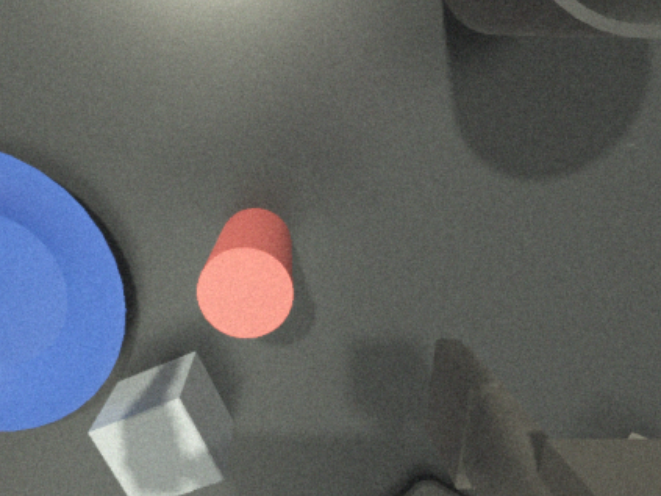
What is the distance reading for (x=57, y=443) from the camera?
275 millimetres

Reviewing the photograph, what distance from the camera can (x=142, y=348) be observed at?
264 mm

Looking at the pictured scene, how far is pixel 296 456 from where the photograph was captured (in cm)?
28.9

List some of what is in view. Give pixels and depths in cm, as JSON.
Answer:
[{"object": "block", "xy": [164, 432], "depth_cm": 22.5}, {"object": "cylinder", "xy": [249, 276], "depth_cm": 18.5}]

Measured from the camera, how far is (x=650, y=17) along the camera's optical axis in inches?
6.36

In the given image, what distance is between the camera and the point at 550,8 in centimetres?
14.6

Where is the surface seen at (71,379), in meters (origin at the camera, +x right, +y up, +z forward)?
(-0.135, -0.068, 0.252)

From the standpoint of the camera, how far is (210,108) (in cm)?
23.6

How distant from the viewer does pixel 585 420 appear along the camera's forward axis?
296 mm

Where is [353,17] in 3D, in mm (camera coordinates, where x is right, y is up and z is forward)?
(8, 98, 232)

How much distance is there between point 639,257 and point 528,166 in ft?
0.238

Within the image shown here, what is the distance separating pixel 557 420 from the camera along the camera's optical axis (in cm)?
29.5
